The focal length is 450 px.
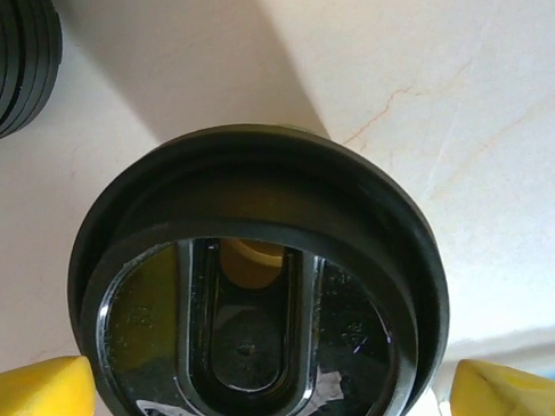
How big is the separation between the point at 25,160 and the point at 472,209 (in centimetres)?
20.8

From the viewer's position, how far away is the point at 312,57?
18.7 centimetres

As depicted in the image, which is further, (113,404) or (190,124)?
(190,124)

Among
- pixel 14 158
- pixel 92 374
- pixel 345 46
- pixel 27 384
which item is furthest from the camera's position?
pixel 14 158

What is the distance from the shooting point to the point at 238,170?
8.8cm

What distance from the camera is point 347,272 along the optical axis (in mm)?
82

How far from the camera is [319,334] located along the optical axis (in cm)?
9.0

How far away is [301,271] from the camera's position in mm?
84

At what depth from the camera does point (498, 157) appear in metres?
0.193

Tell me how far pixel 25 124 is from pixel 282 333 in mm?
154

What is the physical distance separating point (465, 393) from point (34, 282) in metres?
0.218

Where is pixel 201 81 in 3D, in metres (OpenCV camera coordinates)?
(-0.033, -0.054, 0.193)

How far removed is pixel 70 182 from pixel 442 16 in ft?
0.588

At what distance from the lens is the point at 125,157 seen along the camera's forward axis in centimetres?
20.6

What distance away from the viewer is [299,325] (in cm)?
8.9

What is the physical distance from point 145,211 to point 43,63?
0.118 metres

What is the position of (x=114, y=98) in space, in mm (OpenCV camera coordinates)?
(-72, -49, 198)

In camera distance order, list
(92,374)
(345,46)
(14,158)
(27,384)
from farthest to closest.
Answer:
1. (14,158)
2. (345,46)
3. (92,374)
4. (27,384)

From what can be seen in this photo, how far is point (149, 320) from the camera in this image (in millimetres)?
93

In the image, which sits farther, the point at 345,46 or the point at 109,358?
the point at 345,46

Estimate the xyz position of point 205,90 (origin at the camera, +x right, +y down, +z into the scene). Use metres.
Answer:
(-0.031, -0.051, 0.194)

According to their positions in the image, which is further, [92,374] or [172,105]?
[172,105]
